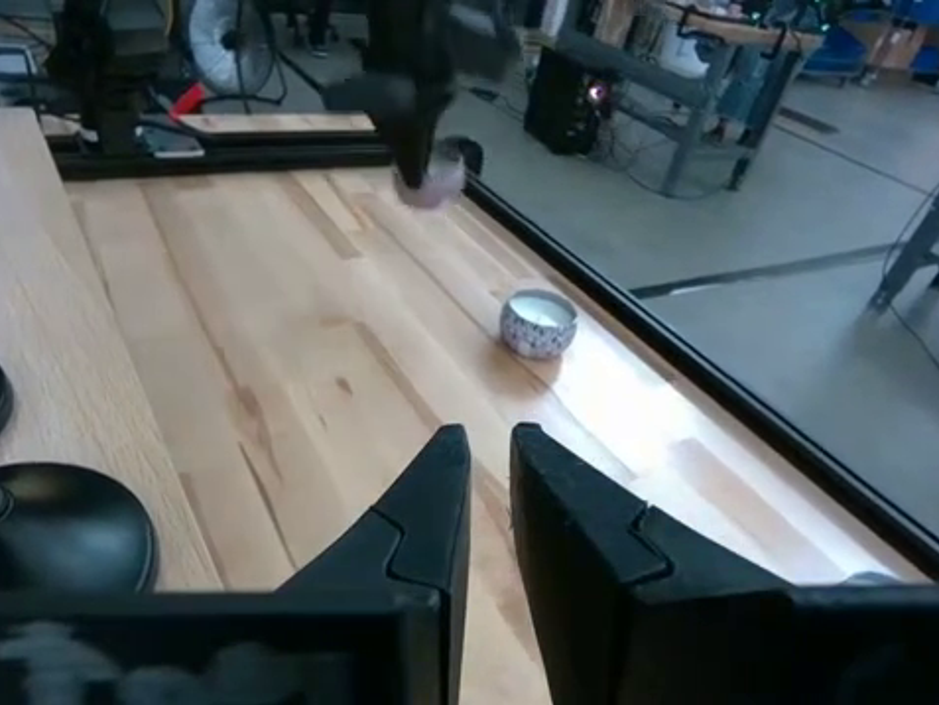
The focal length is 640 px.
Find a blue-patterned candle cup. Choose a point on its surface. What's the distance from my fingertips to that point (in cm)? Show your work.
Where the fingertips would meet: pixel (503, 461), depth ≈ 10.9 cm
Blue-patterned candle cup: pixel (538, 314), depth ≈ 51.8 cm
Ahead = object depth − fingertip depth = 51.8 − 10.9 = 40.9 cm
Right of the fingertips ≈ 6.8 cm
Down from the fingertips ≈ -4.9 cm
Straight-line distance = √(ahead² + right² + down²) = √(40.9² + 6.8² + (-4.9)²) = 41.7 cm
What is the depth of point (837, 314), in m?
2.642
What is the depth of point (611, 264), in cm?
259.7
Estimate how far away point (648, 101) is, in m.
3.647
